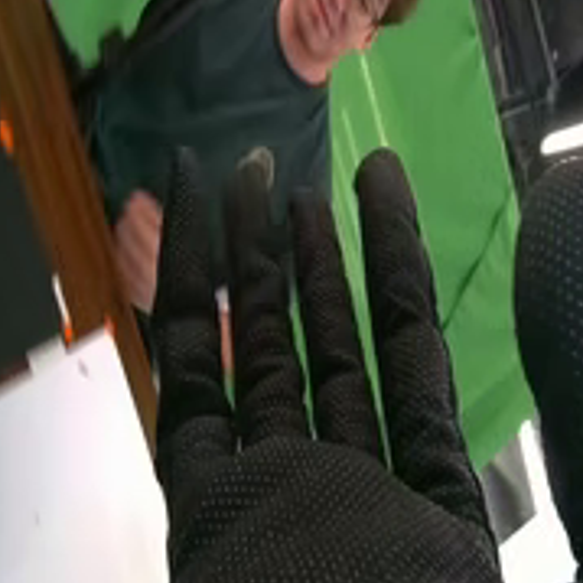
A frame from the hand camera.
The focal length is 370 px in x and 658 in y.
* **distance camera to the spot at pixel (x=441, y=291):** 136 centimeters.
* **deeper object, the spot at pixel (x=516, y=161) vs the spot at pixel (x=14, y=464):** The spot at pixel (x=516, y=161).
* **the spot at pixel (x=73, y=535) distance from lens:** 30 centimeters.
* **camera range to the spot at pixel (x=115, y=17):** 122 centimeters.
